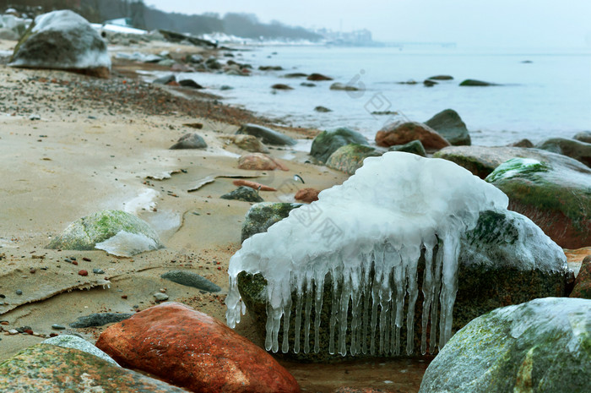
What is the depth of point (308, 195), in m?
5.762
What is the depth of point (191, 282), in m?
3.508
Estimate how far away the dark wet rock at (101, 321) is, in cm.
292.6
